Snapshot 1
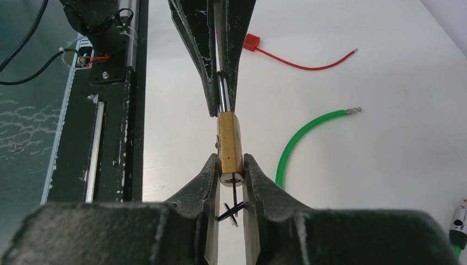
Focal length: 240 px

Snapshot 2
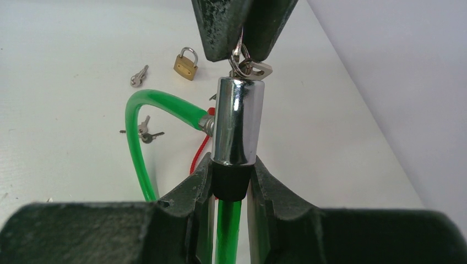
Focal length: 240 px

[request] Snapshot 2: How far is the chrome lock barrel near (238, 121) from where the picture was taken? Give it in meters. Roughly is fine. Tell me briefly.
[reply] Roughly 0.10m.
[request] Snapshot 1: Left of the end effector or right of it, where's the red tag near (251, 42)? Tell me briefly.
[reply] Looks like right.
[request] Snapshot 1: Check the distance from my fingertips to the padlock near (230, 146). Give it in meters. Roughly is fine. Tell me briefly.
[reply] roughly 0.04m
